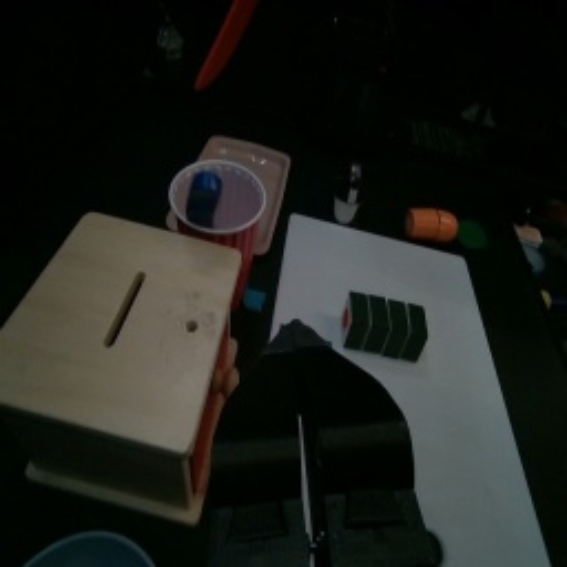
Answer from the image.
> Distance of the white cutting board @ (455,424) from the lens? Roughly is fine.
0.37 m
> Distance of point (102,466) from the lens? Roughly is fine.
0.26 m
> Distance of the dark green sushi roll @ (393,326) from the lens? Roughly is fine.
0.38 m
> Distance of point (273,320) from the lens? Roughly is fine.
0.41 m
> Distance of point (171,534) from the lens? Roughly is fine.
0.28 m
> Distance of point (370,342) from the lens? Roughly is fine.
0.40 m
